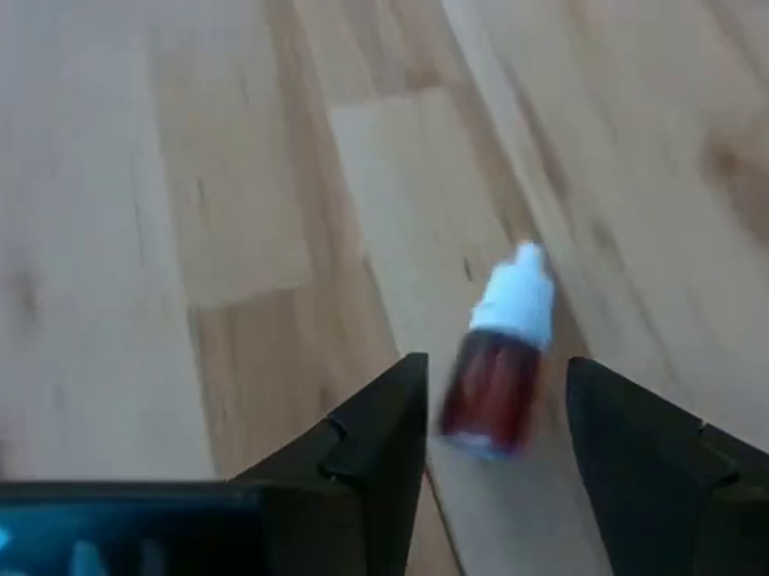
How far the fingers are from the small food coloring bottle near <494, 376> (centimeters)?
0.6 centimeters
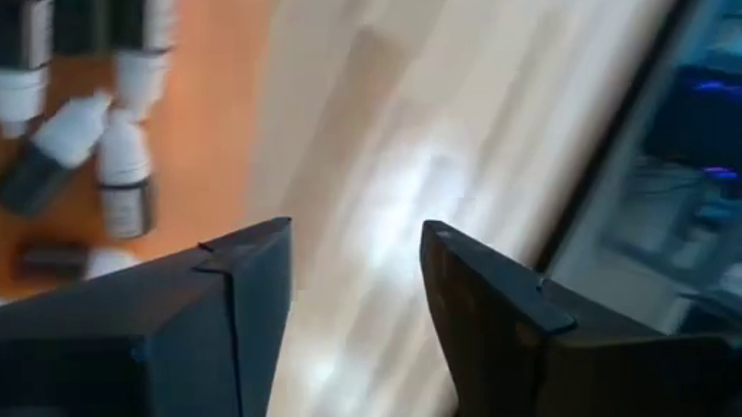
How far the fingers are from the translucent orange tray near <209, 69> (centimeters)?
10.7 centimeters
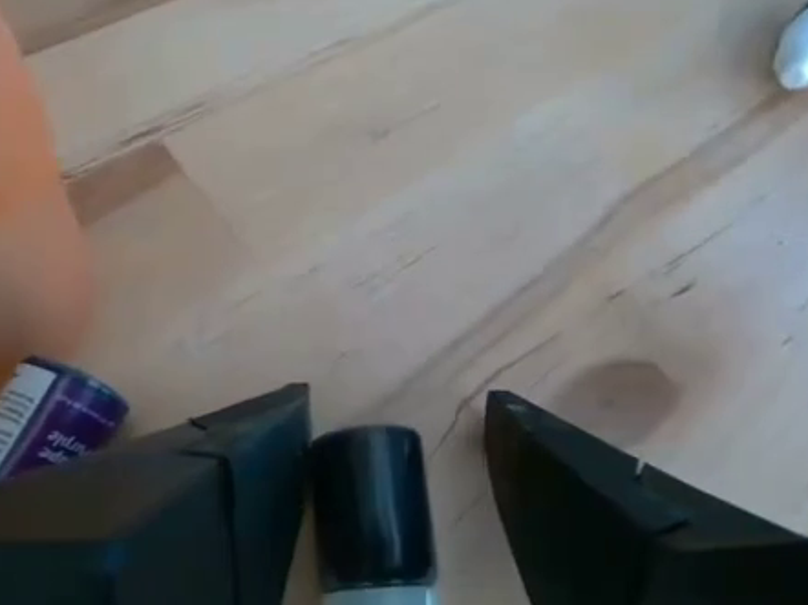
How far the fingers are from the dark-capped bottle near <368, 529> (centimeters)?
2.8 centimeters
